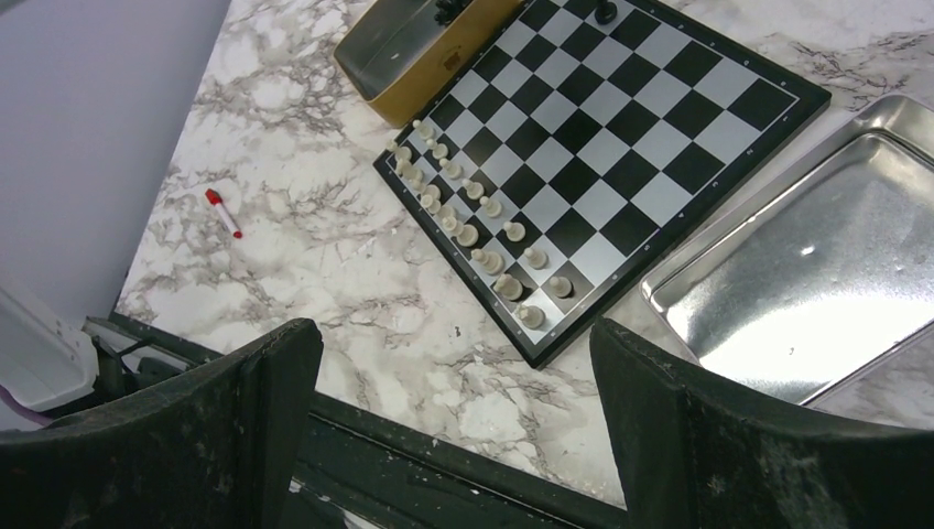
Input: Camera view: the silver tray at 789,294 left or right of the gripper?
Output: Right.
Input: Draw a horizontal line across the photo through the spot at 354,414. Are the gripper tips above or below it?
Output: Above.
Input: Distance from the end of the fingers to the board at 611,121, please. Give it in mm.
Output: 305 mm.
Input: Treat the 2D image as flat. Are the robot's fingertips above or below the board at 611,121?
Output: Below.
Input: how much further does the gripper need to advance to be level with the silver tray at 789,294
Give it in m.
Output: 0.105 m.
